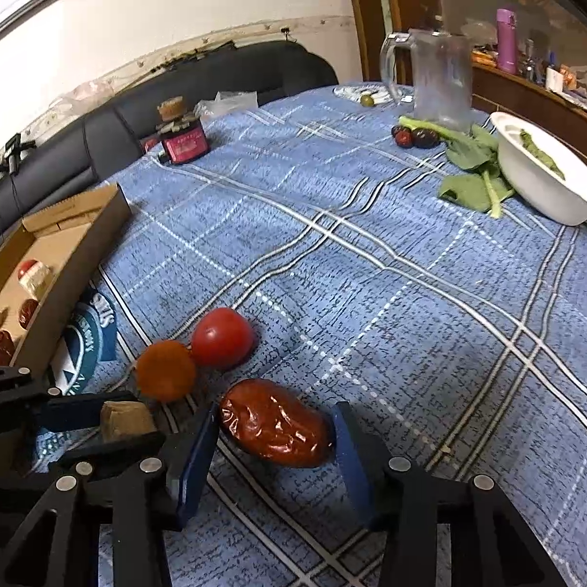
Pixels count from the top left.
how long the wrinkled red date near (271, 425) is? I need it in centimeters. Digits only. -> 4.7
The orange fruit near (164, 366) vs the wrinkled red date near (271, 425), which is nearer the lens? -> wrinkled red date
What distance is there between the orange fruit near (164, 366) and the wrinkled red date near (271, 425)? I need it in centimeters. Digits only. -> 6.2
